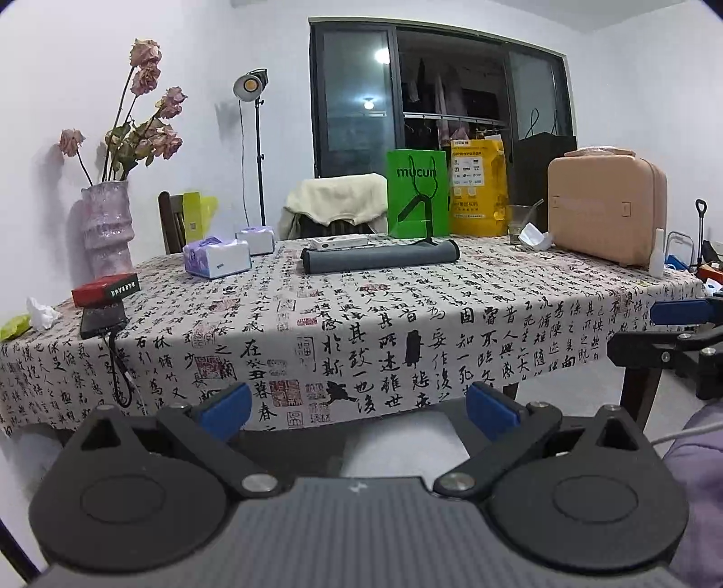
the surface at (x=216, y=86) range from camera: 1.628 m
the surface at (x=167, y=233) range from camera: 1.096 m
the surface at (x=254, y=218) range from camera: 2.056 m
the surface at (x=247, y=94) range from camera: 1.695 m
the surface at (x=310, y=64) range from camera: 2.031 m
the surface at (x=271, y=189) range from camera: 2.123 m
